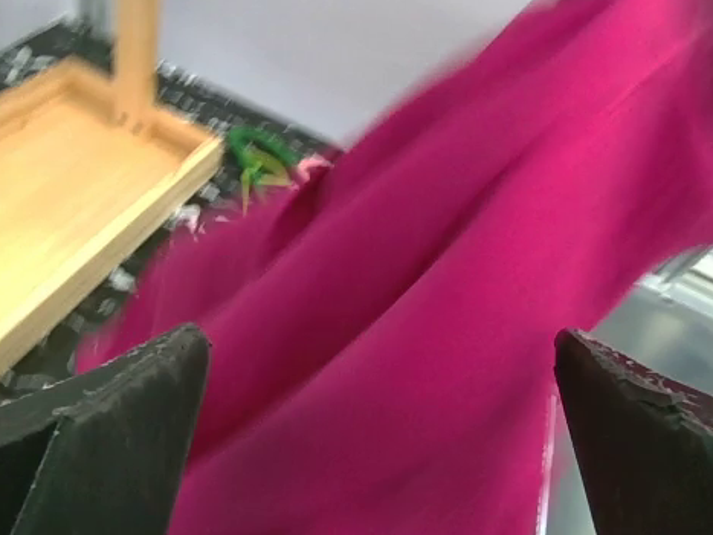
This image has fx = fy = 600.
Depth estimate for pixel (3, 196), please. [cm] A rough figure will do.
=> Roughly 69 centimeters.
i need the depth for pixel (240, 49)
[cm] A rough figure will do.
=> Roughly 94 centimeters.
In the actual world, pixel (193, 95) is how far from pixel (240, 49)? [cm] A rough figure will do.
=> Roughly 11 centimeters.
